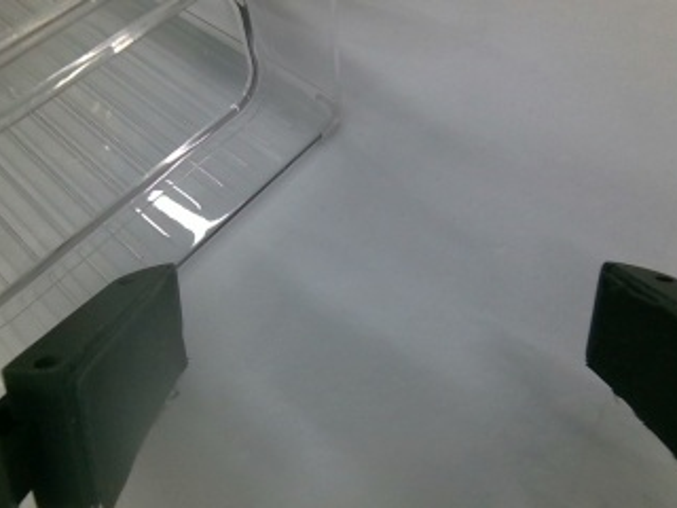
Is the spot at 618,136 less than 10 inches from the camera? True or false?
True

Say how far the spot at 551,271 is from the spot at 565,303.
Approximately 0.4 inches

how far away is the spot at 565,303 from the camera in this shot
Approximately 5.3 inches

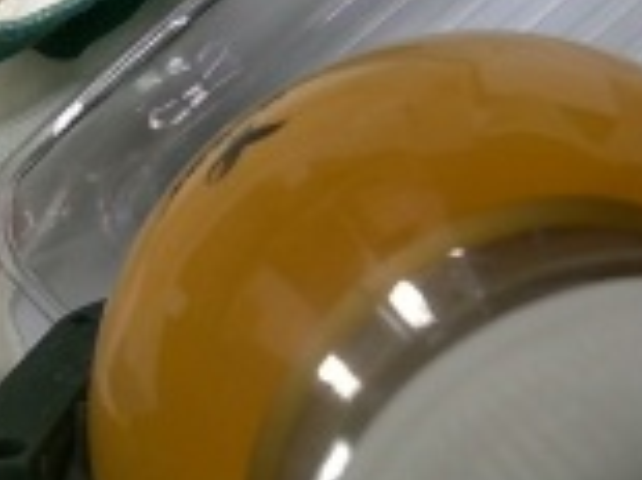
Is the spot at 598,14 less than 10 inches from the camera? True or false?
True

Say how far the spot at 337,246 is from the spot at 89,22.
Approximately 2.3 inches

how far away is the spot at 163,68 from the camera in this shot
Approximately 7.4 inches

